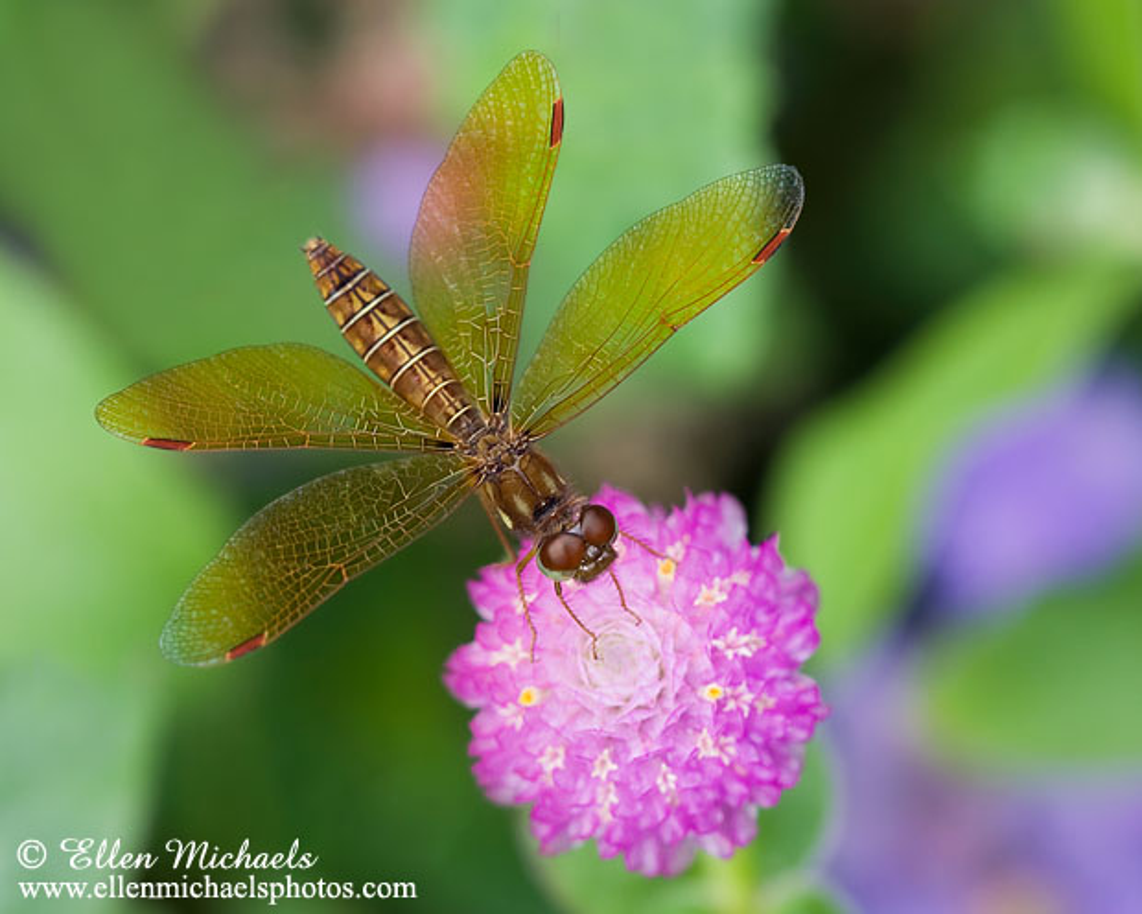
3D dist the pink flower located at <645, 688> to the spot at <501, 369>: 1.2 in
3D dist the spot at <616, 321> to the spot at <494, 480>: 0.5 in
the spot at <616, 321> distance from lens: 4.8 in
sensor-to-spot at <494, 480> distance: 4.7 in
